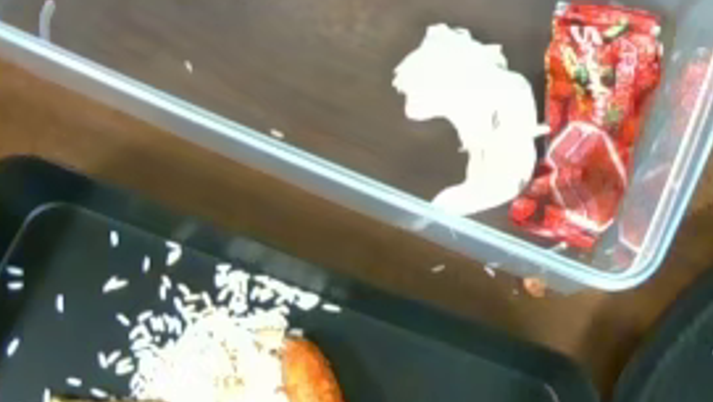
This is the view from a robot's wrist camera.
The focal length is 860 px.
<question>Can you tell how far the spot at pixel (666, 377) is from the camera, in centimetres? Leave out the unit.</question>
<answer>37.5</answer>
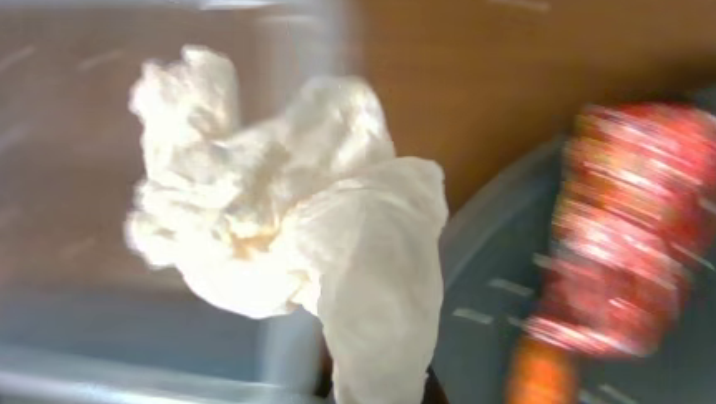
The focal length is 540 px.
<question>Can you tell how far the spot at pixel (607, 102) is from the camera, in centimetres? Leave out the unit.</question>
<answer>25.3</answer>
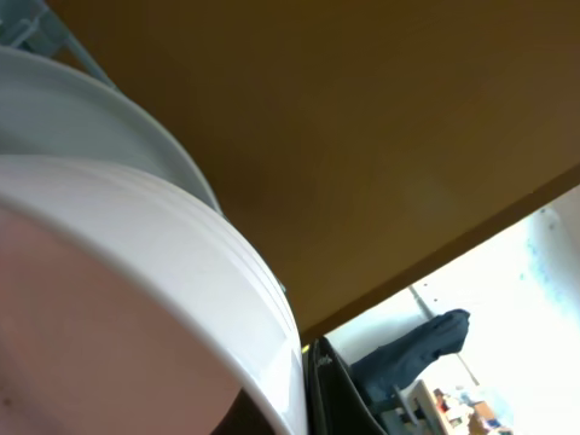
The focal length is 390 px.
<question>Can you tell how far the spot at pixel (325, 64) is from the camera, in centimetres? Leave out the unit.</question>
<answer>48.5</answer>
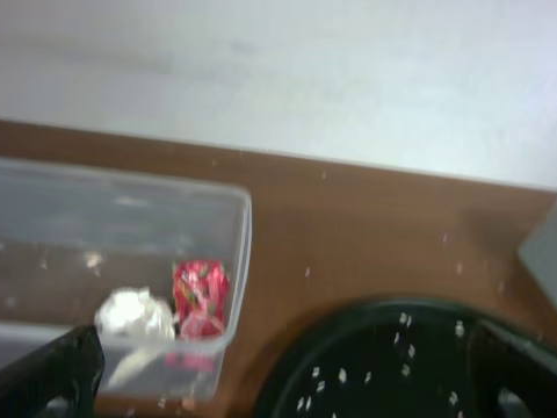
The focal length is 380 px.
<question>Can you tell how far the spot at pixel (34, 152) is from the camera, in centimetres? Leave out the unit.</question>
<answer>57.2</answer>
